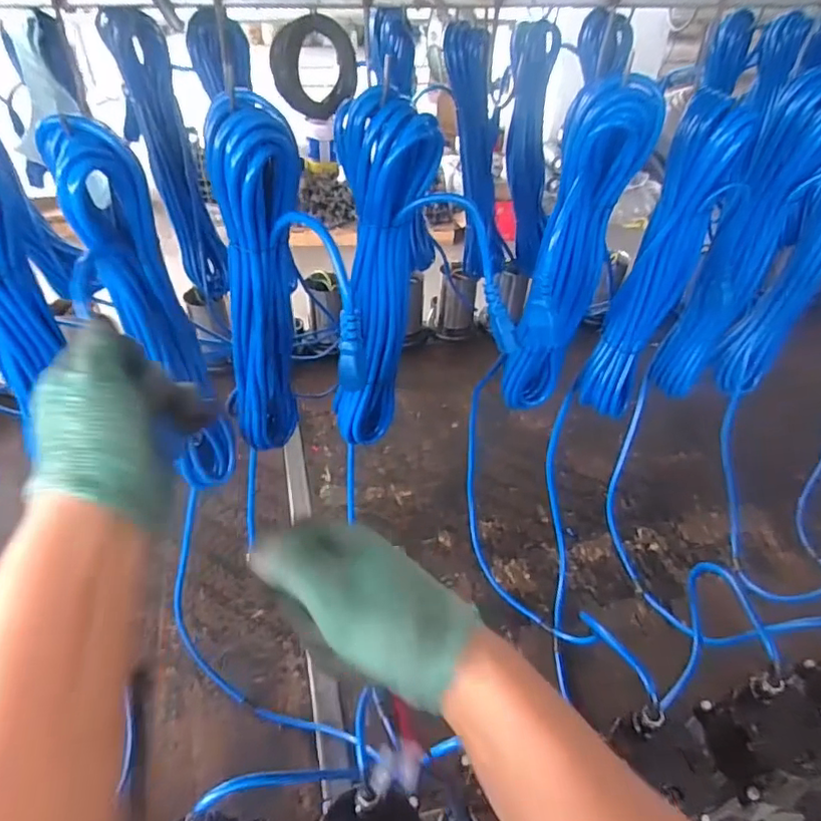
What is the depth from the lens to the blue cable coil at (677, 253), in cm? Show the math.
Edge pixels: (730, 98), (607, 416)
Actual size across the view ≈ 35.1 cm
Apparent size = √((730 - 607)² + (416 - 98)²) = 341 px
Focal length ≈ 560 px
Depth = focal length × actual size / apparent size = 560 × 35.1 / 341 = 57.6 cm
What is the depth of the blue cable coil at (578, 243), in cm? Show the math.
Edge pixels: (639, 76), (506, 405)
Actual size across the view ≈ 34.5 cm
Apparent size = √((639 - 506)² + (405 - 76)²) = 355 px
Depth = focal length × actual size / apparent size = 560 × 34.5 / 355 = 54.4 cm
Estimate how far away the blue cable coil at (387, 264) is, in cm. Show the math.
Edge pixels: (378, 86), (378, 439)
Actual size across the view ≈ 32.1 cm
Apparent size = 439 - 86 = 353 px
Depth = focal length × actual size / apparent size = 560 × 32.1 / 353 = 50.9 cm
